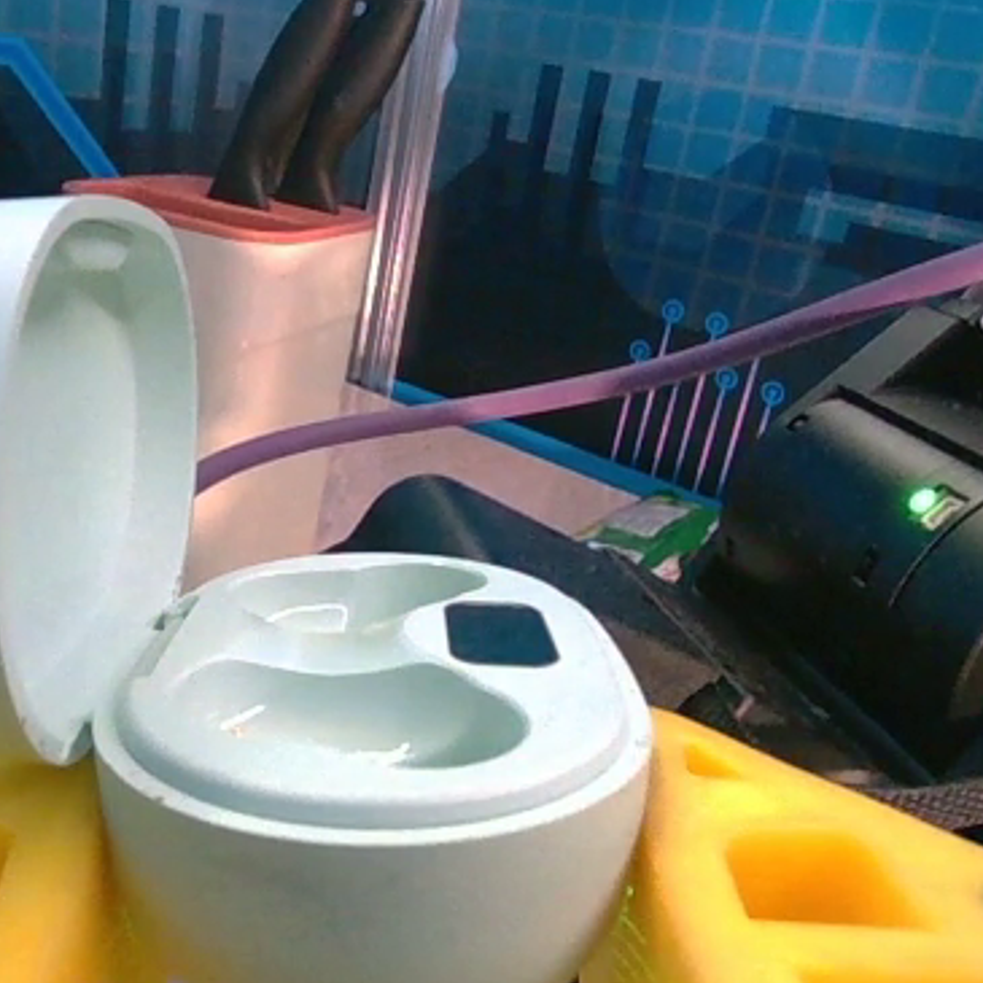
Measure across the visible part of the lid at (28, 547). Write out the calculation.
Actual size ≈ 3.5 cm
Edge pixels: (28, 200), (28, 755)
Size in the image = 755 - 200 = 555 px
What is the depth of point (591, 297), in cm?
87.0
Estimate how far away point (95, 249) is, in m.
0.084
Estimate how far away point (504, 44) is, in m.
0.882
